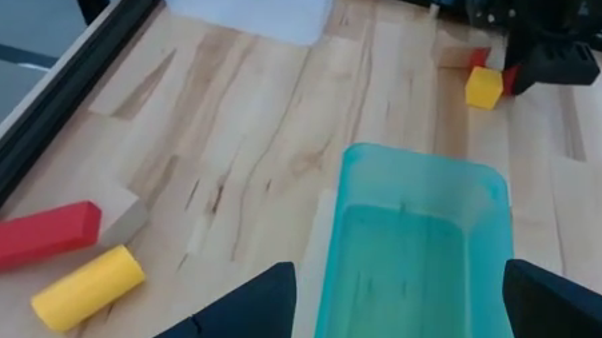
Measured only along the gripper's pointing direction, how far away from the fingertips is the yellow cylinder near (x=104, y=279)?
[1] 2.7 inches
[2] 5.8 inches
[2]
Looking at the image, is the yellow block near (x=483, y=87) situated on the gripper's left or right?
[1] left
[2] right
[2]
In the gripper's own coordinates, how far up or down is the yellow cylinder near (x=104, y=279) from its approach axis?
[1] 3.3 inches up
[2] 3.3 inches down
[2]
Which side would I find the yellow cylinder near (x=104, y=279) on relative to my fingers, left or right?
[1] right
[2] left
[2]
